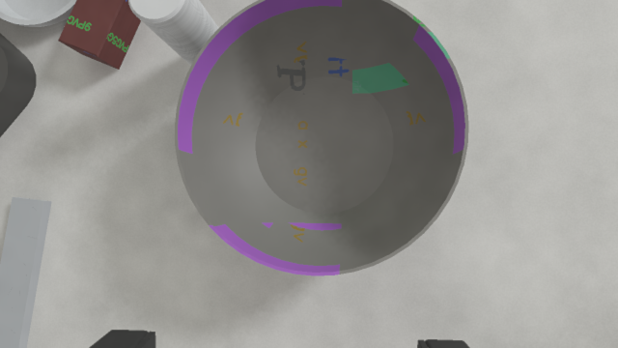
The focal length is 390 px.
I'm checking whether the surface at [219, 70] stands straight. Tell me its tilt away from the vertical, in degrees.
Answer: 14 degrees
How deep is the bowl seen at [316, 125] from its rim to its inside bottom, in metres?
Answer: 0.05 meters
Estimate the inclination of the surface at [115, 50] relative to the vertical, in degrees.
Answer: 0 degrees
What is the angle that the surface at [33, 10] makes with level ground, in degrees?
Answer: 0 degrees
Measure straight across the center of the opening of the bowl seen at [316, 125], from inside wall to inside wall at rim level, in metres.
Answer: 0.12 meters
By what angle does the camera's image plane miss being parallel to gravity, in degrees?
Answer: 82 degrees
